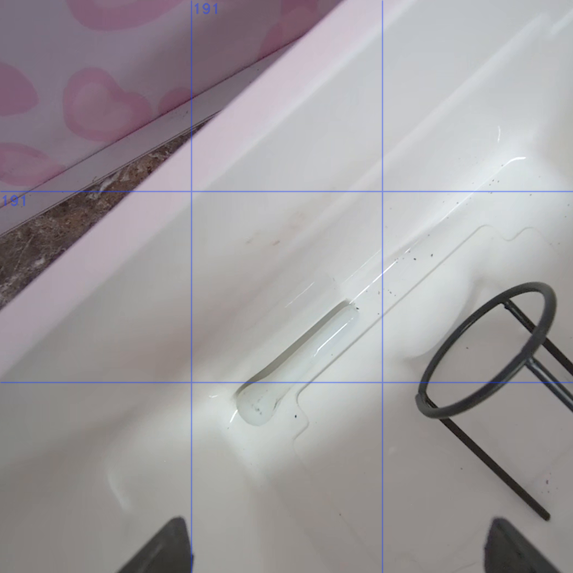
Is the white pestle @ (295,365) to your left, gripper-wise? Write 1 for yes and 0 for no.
1
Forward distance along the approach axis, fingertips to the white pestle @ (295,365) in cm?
15
